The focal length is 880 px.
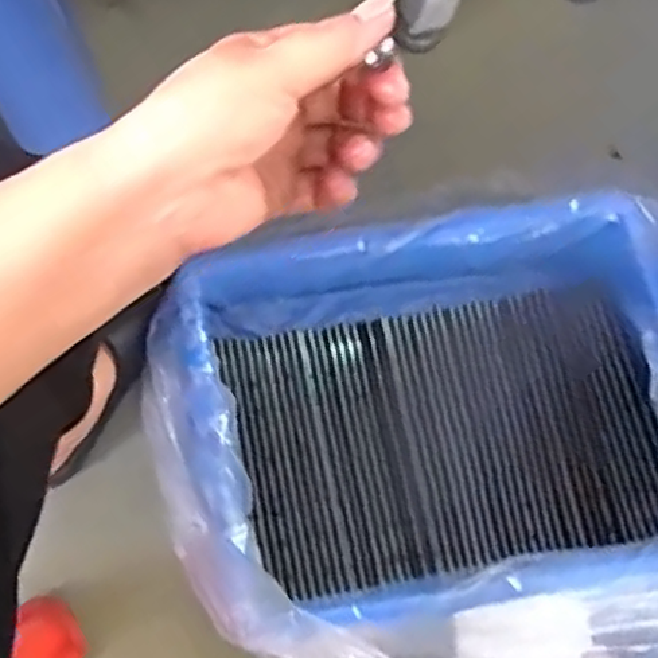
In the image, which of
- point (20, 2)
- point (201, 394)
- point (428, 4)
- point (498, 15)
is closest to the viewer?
point (20, 2)

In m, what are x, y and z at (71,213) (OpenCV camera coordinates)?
(-0.095, -0.042, 0.312)

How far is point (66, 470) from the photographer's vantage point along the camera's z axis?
759 millimetres

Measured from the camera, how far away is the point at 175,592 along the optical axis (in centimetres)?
81.3

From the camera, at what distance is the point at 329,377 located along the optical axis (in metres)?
0.831

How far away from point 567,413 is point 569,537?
100mm

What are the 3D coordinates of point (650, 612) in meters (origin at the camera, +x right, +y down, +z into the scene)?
(0.215, 0.192, 0.689)

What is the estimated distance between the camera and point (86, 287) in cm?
32.7

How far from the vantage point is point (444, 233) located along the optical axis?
2.597 feet

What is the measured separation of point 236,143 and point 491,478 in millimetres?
553

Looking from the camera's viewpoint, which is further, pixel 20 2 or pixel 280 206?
pixel 20 2

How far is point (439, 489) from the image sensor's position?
0.815 meters

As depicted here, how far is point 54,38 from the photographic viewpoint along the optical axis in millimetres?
615

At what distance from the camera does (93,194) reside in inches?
12.29

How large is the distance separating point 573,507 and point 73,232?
0.587 m

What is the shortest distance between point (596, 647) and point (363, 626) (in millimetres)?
160

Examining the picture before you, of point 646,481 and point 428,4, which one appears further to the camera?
point 428,4

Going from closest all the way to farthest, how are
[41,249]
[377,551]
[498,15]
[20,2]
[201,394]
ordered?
[41,249] < [20,2] < [201,394] < [377,551] < [498,15]

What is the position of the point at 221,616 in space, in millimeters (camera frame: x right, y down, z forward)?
(-86, 217, 695)

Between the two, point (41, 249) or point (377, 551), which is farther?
point (377, 551)

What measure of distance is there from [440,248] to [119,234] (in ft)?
1.686

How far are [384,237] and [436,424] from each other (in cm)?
17.7

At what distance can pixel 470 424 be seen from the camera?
0.830m
